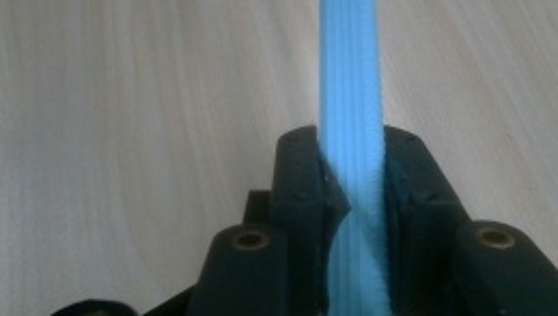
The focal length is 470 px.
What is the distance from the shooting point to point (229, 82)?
0.595ft

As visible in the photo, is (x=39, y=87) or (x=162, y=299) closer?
(x=162, y=299)

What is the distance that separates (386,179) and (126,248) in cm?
10.8

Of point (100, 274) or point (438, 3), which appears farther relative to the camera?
point (438, 3)

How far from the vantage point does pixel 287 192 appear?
0.244ft

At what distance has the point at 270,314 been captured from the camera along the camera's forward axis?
0.055 meters

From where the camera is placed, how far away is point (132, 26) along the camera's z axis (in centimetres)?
19.2

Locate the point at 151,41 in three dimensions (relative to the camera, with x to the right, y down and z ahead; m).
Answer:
(-0.051, -0.047, 0.189)

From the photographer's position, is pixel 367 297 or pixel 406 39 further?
pixel 406 39

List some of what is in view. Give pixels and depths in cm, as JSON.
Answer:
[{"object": "stick", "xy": [352, 37], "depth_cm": 8.6}]

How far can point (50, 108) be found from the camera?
179 mm

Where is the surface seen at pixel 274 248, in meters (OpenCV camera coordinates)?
(0.000, 0.013, 0.067)

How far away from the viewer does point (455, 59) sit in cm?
18.4

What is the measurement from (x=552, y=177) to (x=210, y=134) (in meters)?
0.126

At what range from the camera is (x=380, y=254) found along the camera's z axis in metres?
0.078

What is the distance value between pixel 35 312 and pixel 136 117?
0.072 m

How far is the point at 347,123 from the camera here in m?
0.081

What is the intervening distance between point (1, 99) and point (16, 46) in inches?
0.95
